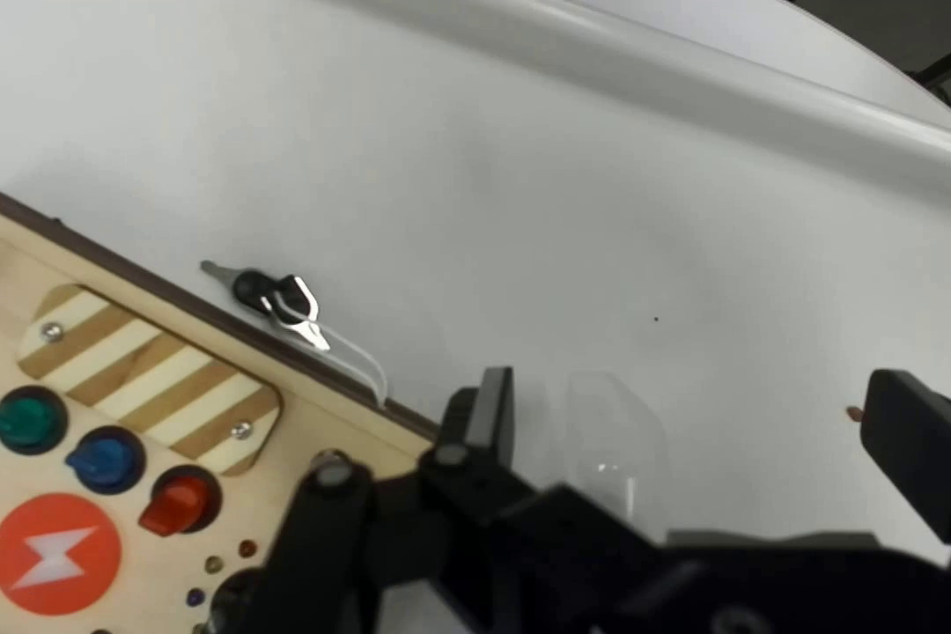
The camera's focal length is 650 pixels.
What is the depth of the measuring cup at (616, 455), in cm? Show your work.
Real size ≈ 4.1 cm
Endpoints: (563, 455), (667, 455)
Size in the image = 667 - 563 = 104 px
Depth = focal length · real size / size in the image = 650 · 4.1 / 104 = 25.6 cm
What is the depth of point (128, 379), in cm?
20.7
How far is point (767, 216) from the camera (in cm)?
25.8
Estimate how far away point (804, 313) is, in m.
0.260
